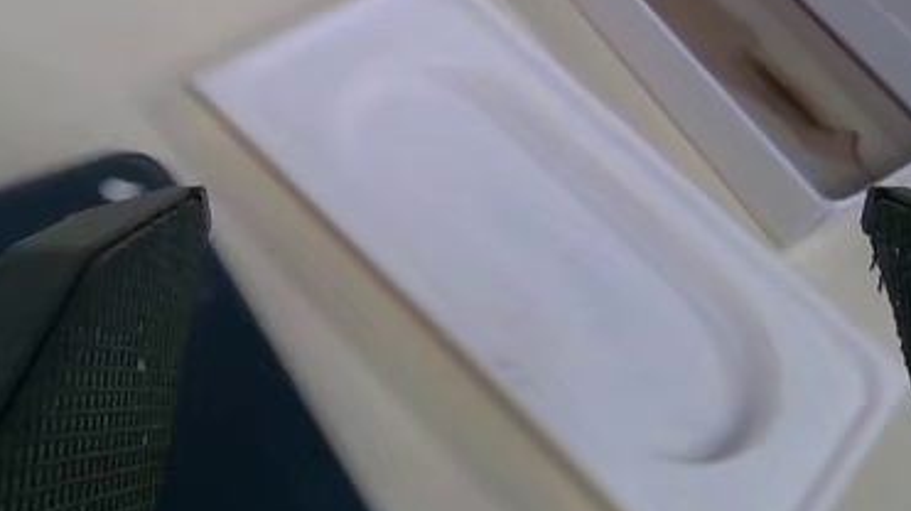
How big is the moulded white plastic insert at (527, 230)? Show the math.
Physical span ≈ 17.9 cm
Opposite edges: (302, 24), (829, 507)
Span in pixels = √((829 − 302)² + (507 − 24)²) = 715 px
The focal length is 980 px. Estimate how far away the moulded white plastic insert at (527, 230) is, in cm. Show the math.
Distance = focal length × physical span / span in pixels = 980 × 17.9 / 715 = 24.5 cm
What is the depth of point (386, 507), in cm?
19.4
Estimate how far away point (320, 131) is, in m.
0.25
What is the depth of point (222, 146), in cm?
23.8
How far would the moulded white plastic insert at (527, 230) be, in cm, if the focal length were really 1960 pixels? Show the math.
Distance = focal length × physical span / span in pixels = 1960 × 17.9 / 715 = 49.1 cm
